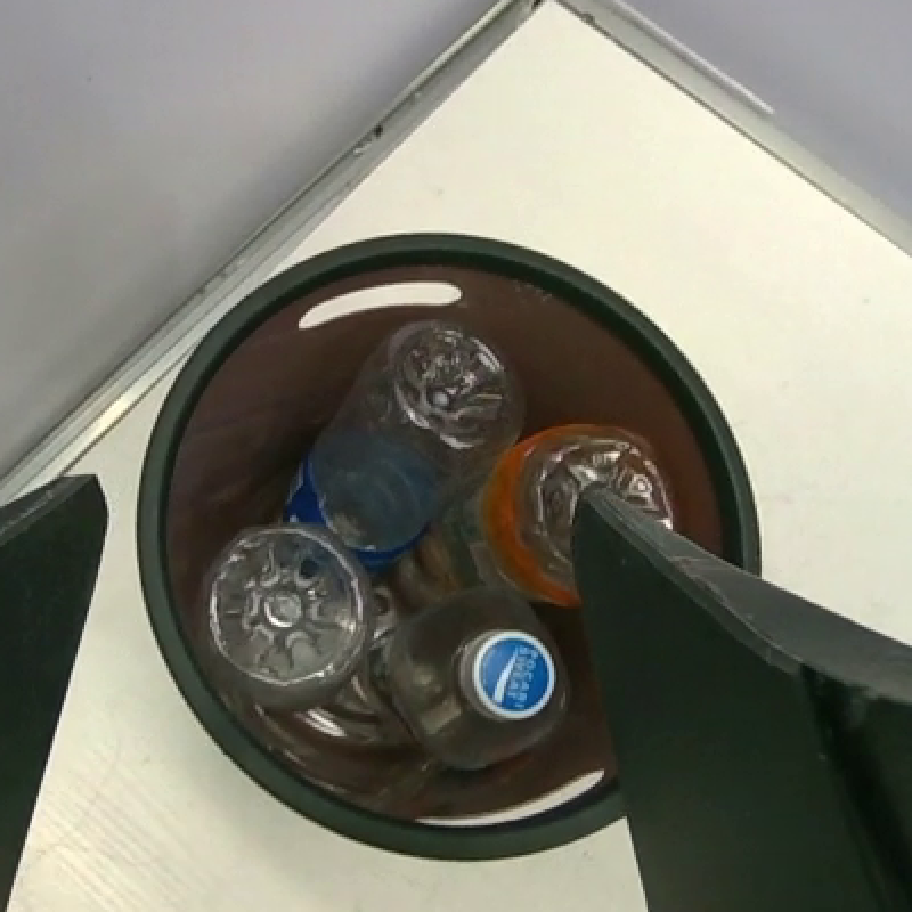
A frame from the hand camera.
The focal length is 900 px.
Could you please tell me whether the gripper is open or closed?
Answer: It is open.
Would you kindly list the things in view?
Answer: Round bin, plastic bottles, dark gripper fingers, white surface, grey walls.
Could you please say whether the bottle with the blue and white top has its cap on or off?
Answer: The bottle has its cap on.
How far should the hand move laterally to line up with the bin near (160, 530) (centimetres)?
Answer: left: 6
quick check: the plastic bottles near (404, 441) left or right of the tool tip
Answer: right
